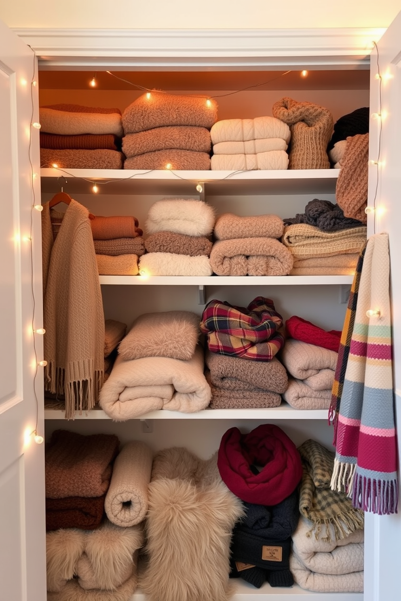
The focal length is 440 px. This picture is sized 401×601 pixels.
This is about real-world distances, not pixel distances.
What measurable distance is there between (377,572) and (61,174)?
149 centimetres

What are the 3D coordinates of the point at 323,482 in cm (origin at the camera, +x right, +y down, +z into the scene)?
(41, 61, 150)

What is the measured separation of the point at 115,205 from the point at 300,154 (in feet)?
2.49

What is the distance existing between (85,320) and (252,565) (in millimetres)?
1014

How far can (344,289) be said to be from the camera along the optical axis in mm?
1780

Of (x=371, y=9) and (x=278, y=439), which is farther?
(x=278, y=439)

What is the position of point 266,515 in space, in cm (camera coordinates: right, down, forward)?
(22, 72, 149)

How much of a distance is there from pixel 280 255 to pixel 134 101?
73 cm

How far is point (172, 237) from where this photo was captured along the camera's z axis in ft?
4.95

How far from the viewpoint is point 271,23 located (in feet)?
4.06

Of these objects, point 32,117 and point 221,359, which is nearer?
point 32,117

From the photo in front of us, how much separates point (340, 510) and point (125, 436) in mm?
882

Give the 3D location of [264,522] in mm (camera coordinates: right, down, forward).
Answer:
(214, 747, 1485)

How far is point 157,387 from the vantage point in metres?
1.42

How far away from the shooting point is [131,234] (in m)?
1.54

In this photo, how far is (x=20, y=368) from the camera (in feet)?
3.68

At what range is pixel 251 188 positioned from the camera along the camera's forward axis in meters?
1.66

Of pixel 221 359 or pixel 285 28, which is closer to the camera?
pixel 285 28

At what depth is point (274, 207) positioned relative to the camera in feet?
5.91

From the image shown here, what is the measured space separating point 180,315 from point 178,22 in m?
0.96

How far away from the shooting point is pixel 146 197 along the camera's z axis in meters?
1.80
